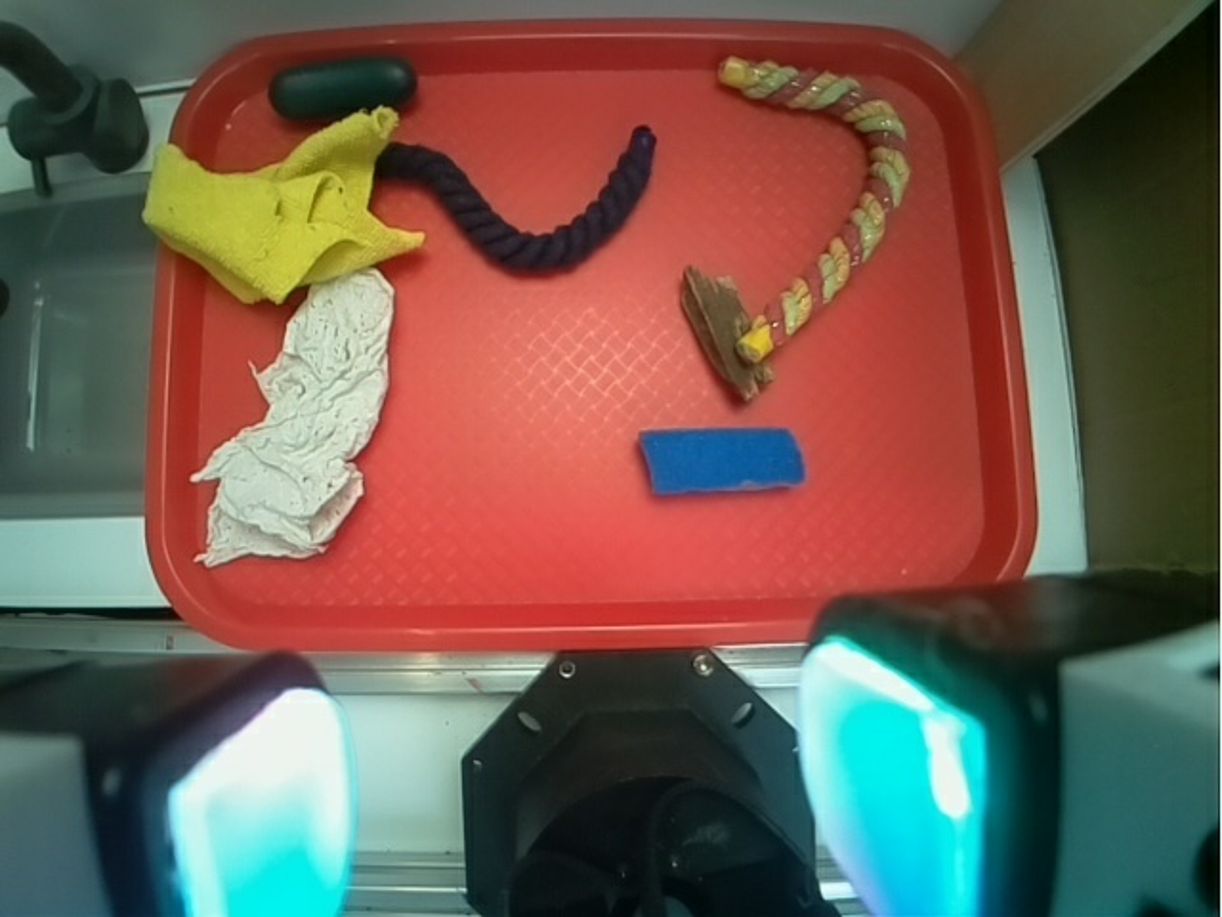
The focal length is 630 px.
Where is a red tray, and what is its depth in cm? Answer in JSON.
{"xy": [571, 572], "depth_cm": 29.4}
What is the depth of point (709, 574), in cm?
29.5
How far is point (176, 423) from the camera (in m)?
0.29
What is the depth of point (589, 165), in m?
0.31
